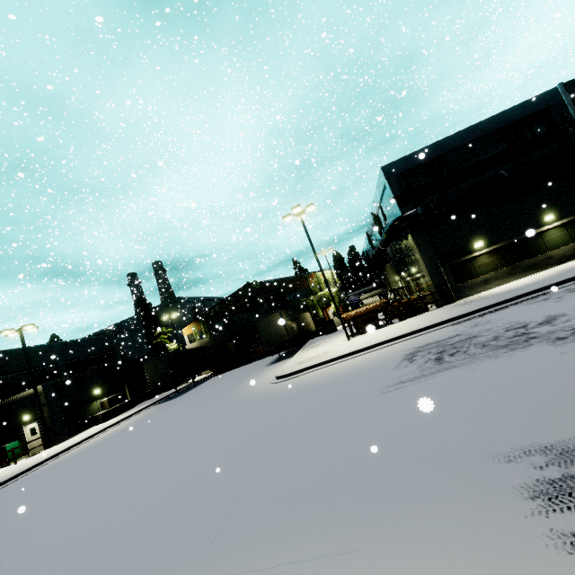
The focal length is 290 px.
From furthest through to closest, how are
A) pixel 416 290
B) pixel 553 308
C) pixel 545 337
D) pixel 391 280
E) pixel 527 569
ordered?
pixel 391 280 → pixel 416 290 → pixel 553 308 → pixel 545 337 → pixel 527 569

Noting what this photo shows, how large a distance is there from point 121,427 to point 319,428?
2012 cm

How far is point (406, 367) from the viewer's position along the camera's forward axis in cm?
996

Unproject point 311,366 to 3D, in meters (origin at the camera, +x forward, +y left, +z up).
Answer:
(15.70, -1.30, -4.29)

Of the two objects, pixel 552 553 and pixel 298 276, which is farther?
pixel 298 276

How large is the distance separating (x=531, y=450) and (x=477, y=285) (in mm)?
18615

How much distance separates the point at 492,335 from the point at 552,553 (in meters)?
8.61

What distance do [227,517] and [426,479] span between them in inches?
139

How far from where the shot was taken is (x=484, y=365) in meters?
7.67

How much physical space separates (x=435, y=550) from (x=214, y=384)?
83.8 feet

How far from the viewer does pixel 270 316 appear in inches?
990

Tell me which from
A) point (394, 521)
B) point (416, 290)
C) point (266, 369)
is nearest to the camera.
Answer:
point (394, 521)

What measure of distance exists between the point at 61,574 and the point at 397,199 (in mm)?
23041

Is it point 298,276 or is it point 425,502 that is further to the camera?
point 298,276

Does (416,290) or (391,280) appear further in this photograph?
(391,280)

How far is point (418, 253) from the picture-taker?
814 inches

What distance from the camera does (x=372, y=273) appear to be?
60.0 m

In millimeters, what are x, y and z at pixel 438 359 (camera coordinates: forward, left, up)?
(9531, -5019, -2398)

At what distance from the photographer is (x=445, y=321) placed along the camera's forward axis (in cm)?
1433

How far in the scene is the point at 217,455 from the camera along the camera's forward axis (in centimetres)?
845

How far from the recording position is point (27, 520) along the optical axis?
355 inches

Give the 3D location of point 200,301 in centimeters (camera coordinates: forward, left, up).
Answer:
(7038, 2122, -341)

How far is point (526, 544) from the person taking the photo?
113 inches
